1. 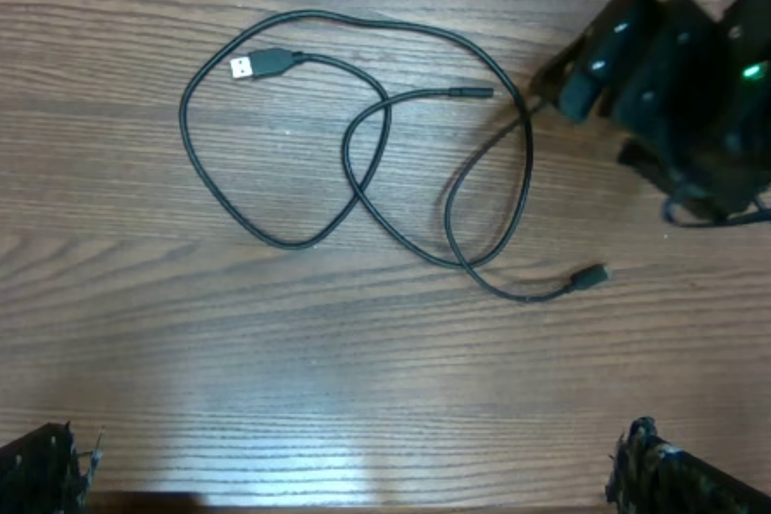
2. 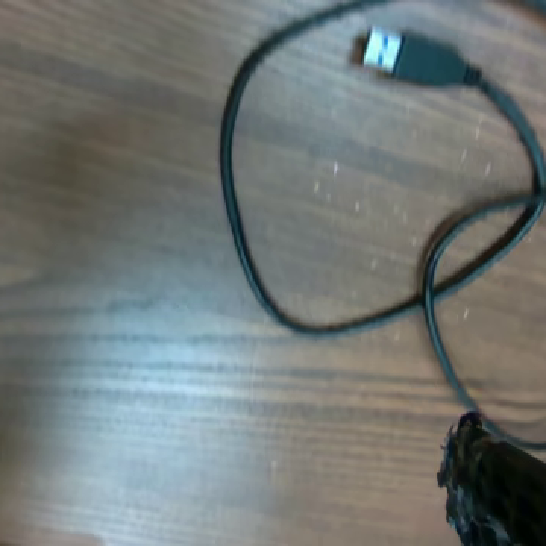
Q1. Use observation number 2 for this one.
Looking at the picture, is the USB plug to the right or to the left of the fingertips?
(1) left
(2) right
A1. (2)

